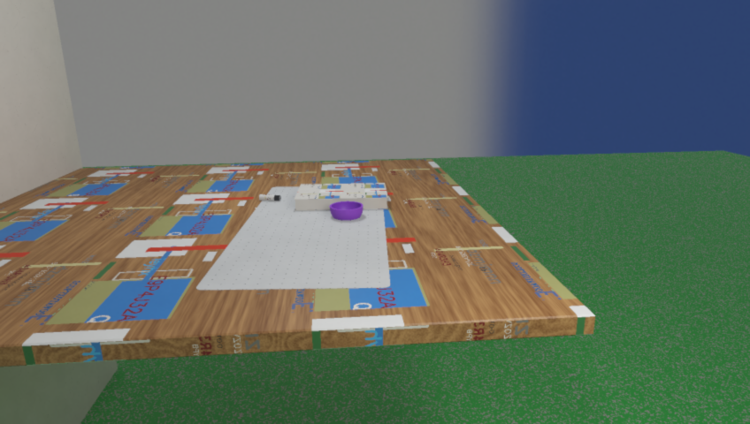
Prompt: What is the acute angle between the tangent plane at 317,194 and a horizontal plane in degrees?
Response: 1 degree

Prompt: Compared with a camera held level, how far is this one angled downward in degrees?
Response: 17 degrees

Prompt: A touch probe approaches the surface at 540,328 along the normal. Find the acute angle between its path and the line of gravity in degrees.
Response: 90 degrees

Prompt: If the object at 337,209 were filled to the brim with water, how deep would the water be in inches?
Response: 0.9 inches

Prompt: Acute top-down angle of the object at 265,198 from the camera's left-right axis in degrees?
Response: 9 degrees

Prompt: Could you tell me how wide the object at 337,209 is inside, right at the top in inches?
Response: 2.5 inches

